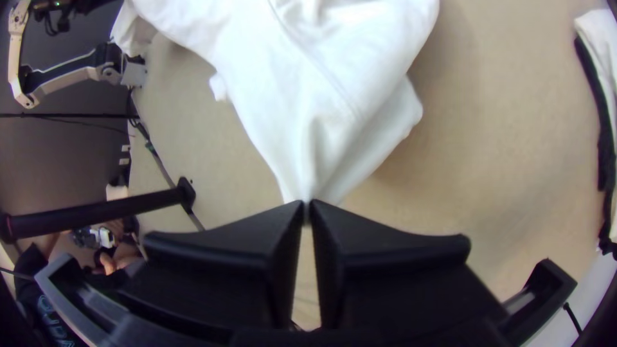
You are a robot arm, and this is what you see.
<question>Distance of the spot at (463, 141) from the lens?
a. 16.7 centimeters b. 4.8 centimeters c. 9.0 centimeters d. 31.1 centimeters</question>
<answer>a</answer>
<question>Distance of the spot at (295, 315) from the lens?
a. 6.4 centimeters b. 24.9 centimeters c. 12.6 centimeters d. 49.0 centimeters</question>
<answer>b</answer>
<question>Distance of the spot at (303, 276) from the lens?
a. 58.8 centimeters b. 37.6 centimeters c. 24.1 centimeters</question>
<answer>c</answer>
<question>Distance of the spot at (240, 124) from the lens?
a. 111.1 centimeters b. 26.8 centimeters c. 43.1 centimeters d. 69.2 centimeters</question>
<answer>b</answer>
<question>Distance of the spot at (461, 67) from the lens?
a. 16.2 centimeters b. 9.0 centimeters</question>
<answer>a</answer>
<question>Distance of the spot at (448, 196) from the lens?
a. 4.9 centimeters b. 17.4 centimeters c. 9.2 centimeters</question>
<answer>b</answer>
